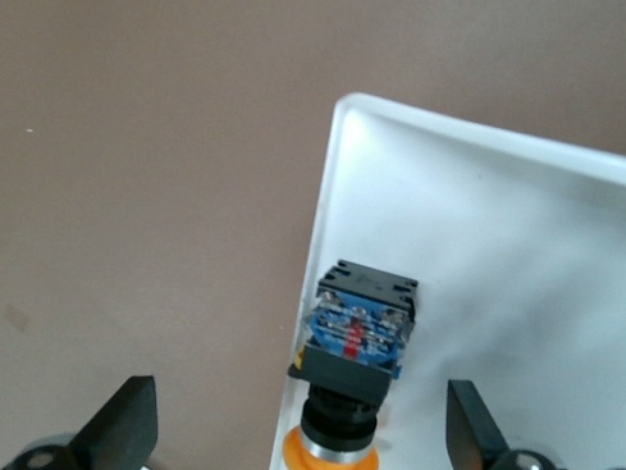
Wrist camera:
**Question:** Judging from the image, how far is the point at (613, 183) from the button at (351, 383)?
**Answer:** Just about 106 mm.

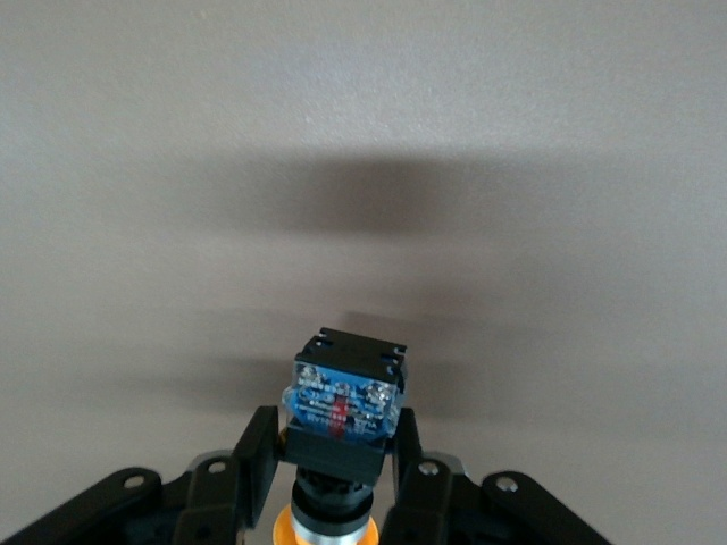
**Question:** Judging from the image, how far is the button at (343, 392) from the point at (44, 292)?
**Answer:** Just about 149 mm.

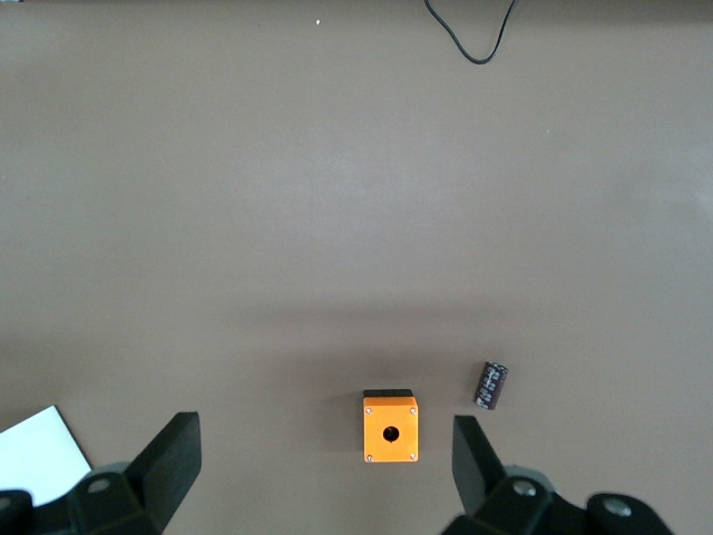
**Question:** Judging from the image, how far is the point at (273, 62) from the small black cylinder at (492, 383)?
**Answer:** Just about 538 mm.

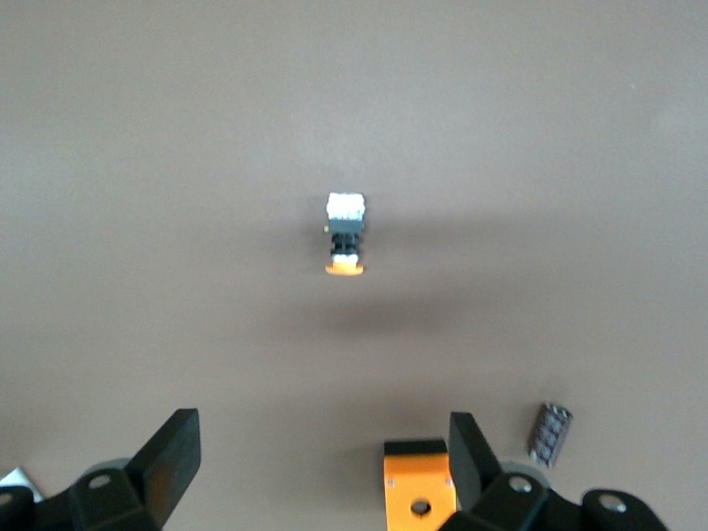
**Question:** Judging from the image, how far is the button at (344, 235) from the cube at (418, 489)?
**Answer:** Just about 270 mm.

